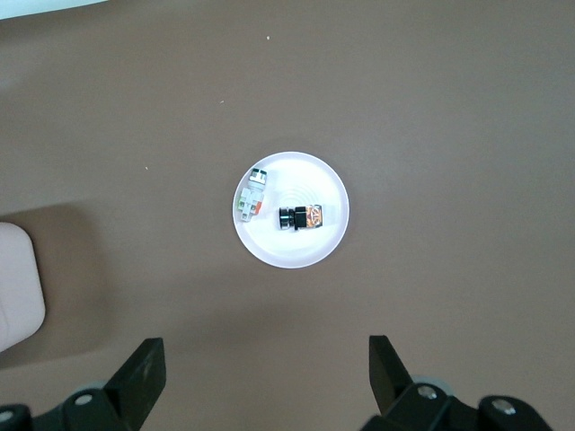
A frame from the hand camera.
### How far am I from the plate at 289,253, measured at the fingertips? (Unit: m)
0.400m

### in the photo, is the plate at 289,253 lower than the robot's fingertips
no

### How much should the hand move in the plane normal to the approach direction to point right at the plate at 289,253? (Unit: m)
right 0.015m / down 0.046m

